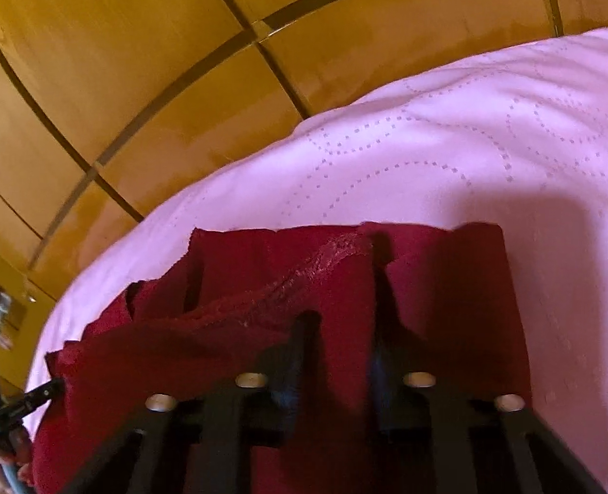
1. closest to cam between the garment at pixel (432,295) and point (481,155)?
garment at pixel (432,295)
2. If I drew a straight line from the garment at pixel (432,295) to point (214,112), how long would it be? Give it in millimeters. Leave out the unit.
388
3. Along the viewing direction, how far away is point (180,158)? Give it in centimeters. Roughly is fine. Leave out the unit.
44
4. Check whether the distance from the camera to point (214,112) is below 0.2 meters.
no
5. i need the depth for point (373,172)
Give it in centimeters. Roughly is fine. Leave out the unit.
21
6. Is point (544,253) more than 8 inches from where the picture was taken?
no
